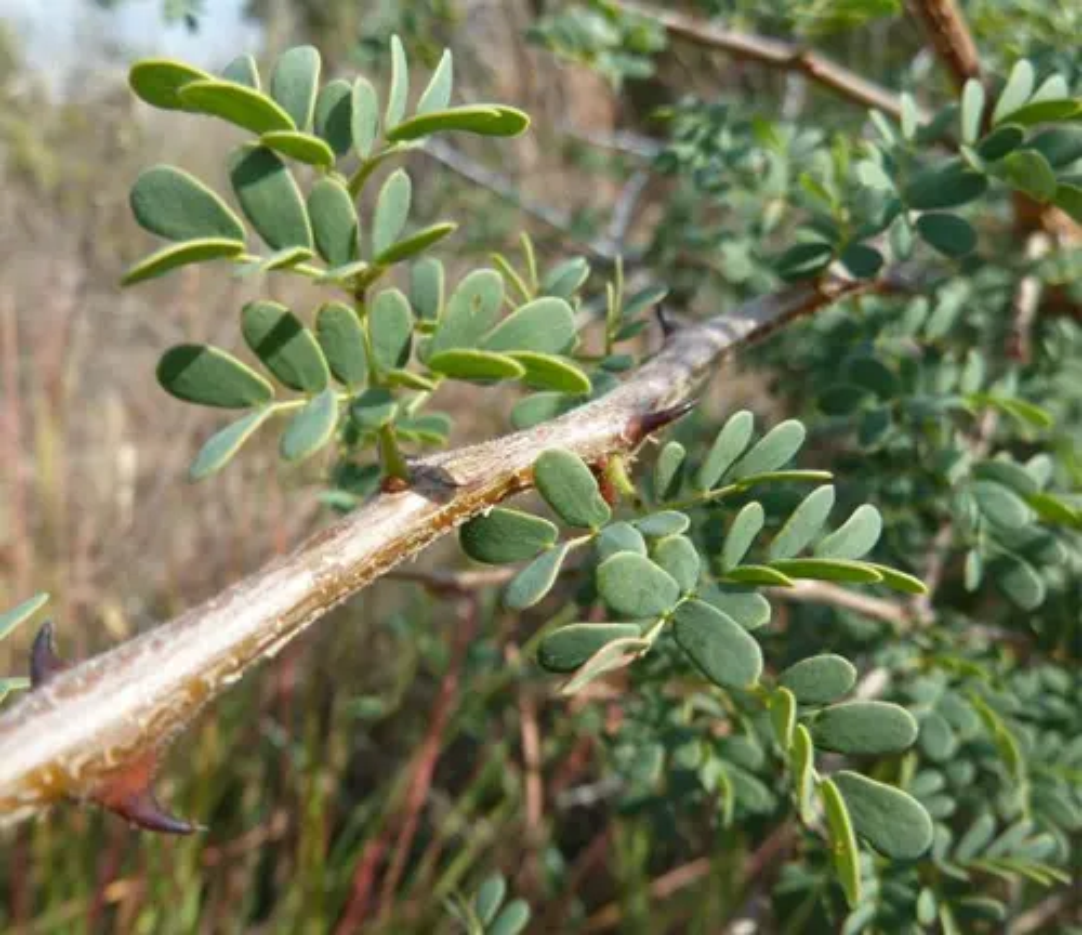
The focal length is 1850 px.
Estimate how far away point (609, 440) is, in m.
0.142
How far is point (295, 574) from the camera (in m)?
0.125
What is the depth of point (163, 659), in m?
0.119
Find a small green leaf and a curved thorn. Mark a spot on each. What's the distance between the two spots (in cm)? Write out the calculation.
Small green leaf: pixel (464, 122), depth ≈ 13.2 cm
Curved thorn: pixel (658, 420), depth ≈ 14.3 cm
Gap in the image plane ≈ 2.6 cm
Depth gap = 14.3 - 13.2 = 1.1 cm
Total distance = √(gap in the image plane² + depth gap²) = √(2.6² + 1.1²) = 2.8 cm
